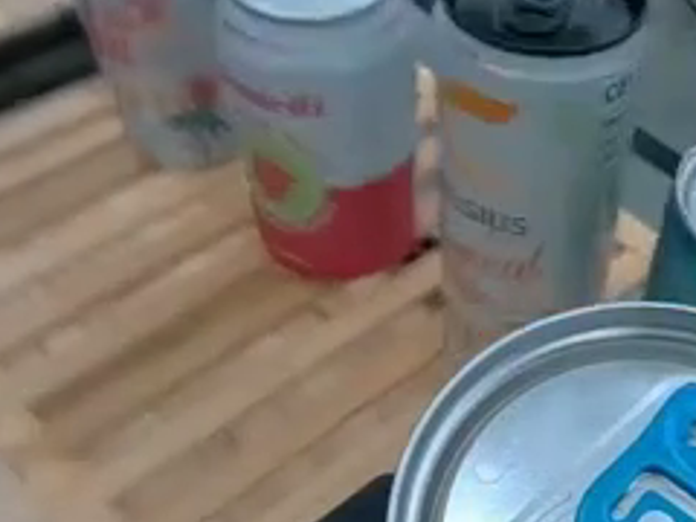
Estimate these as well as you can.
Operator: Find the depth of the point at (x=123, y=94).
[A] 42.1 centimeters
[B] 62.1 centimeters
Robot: [A] 42.1 centimeters
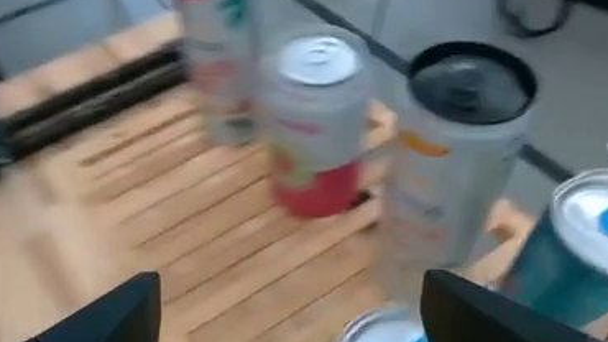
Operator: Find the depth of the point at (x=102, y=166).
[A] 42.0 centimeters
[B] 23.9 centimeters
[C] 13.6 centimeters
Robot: [A] 42.0 centimeters
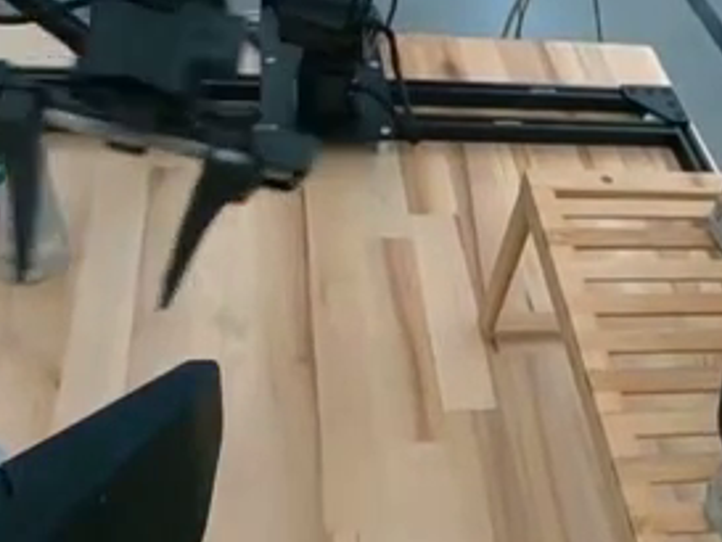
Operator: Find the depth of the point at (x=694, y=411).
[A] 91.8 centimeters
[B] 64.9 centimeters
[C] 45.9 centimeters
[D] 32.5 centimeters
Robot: [C] 45.9 centimeters
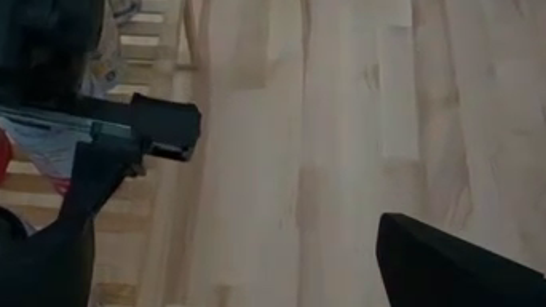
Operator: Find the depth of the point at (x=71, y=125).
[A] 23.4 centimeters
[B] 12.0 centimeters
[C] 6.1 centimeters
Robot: [A] 23.4 centimeters
